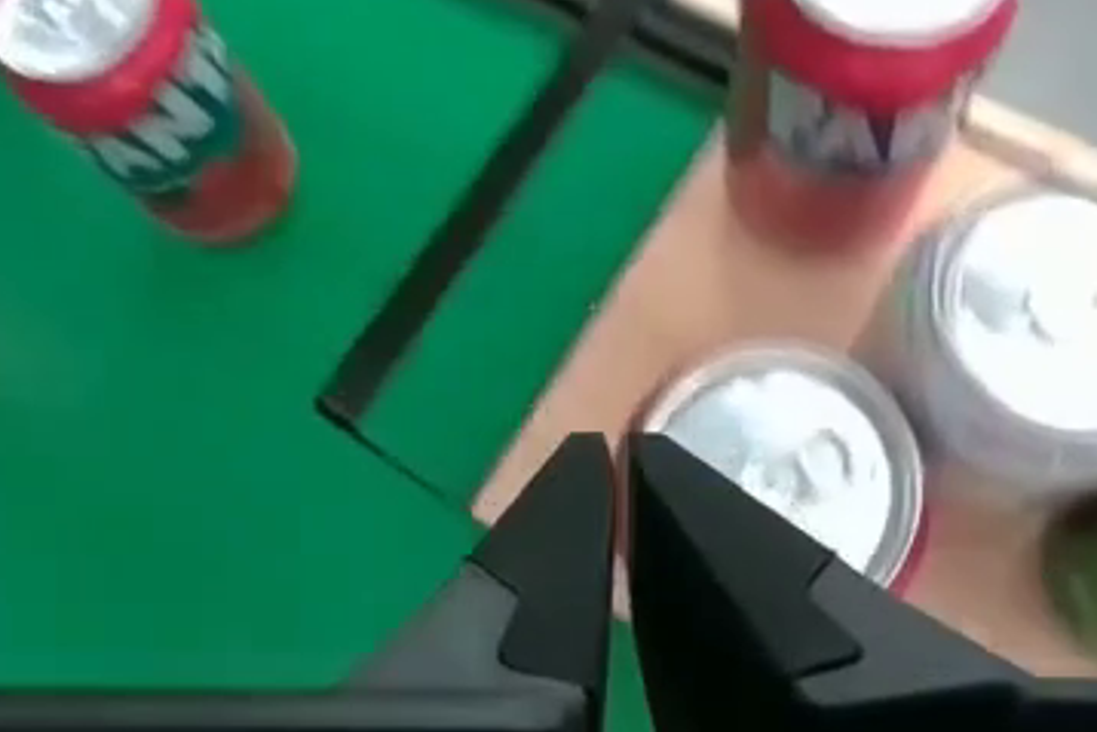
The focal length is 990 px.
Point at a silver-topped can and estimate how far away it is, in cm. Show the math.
Location: (779, 411)
Endpoints: (702, 365), (920, 509)
Apparent size = √((920 - 702)² + (509 - 365)²) = 261 px
True size ≈ 5.0 cm
Distance = focal length · true size / apparent size = 990 · 5.0 / 261 = 19.0 cm
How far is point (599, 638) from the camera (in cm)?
6.4
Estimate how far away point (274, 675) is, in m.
0.35
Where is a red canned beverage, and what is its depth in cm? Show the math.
Location: (105, 47)
Endpoints: (89, 150), (204, 19)
Apparent size = √((204 - 89)² + (150 - 19)²) = 174 px
True size ≈ 5.7 cm
Distance = focal length · true size / apparent size = 990 · 5.7 / 174 = 32.4 cm
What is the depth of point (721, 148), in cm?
34.5
